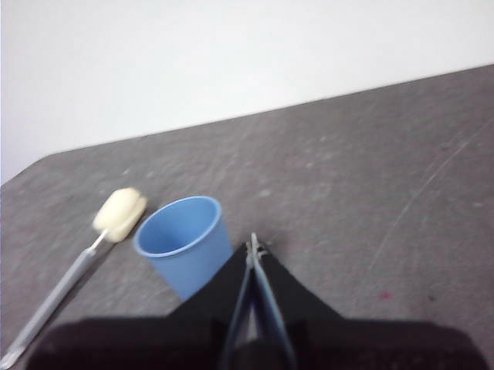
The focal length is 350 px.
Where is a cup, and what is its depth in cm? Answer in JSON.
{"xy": [182, 239], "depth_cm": 37.1}
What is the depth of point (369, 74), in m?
0.700
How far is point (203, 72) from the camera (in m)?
0.771
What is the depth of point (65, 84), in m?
0.862
